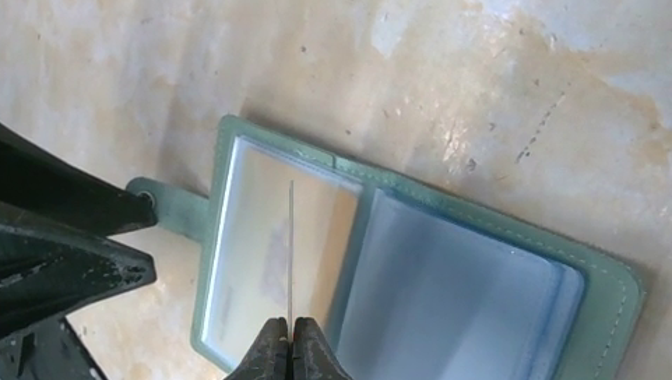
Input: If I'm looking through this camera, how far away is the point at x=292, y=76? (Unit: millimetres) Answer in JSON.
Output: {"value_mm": 223}
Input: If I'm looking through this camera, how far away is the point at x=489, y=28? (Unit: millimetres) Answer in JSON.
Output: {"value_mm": 171}
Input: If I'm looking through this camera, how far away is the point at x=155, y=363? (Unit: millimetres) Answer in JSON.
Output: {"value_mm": 304}
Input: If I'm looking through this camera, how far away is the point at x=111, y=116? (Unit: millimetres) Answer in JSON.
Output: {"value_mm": 316}
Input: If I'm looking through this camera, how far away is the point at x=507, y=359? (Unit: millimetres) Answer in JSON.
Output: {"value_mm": 162}
